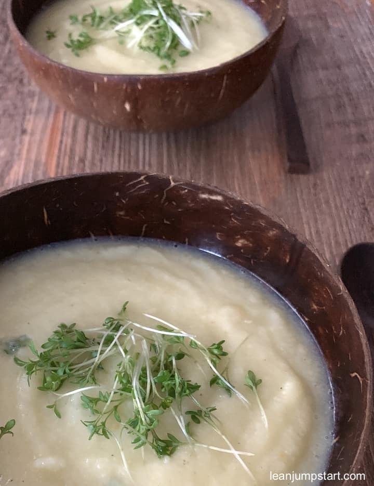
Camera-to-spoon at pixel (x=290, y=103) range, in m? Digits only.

0.355

